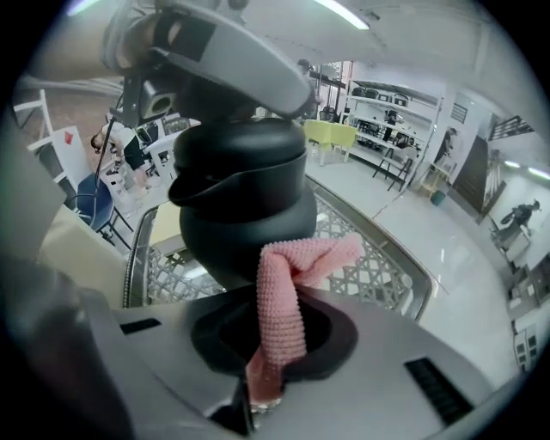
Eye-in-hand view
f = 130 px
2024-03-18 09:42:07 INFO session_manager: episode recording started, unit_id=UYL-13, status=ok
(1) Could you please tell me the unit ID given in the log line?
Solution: The unit ID is UYL-13.
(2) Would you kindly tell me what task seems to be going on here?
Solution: The gripper seems to be handling a pink cloth next to a dark vessel, perhaps to wipe it.
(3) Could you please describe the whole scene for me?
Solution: A wrist or gripper camera looks out over a bright indoor room with a shiny pale floor, with a dark rounded pot-like vessel and a pink textured cloth close to the gripper. Behind them is a table with a lattice-patterned top. Farther back there are white shelves, chairs, a table with a yellow-green cover and a person bending over on the left.
(4) At what distance from the camera does the pink knitted cloth near (289,292) appear?
Solution: roughly 75mm
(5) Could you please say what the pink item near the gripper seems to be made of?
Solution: It seems to be made of a soft, textured fabric.
